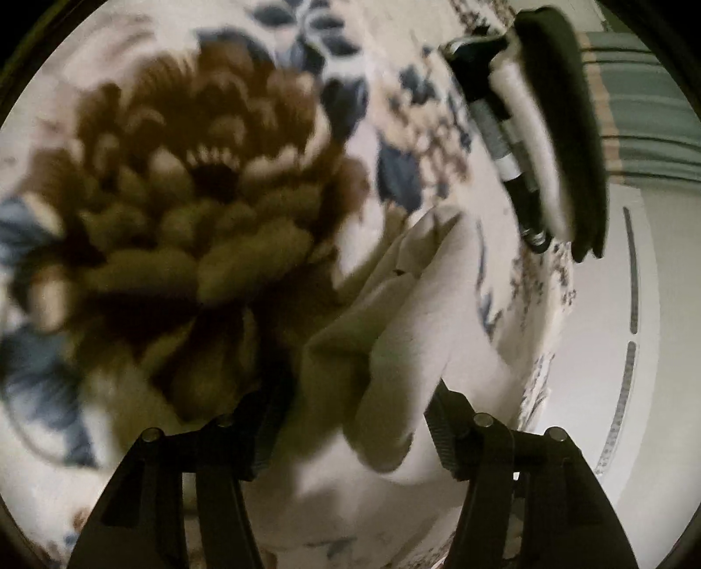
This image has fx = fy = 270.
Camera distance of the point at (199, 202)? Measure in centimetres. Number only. 7.6
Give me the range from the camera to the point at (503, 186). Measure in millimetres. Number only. 258
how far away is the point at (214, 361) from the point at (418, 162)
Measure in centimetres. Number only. 15.3
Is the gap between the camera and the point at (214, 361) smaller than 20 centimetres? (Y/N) Y
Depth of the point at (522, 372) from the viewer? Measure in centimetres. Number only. 37.2
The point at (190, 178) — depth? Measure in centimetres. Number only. 7.2
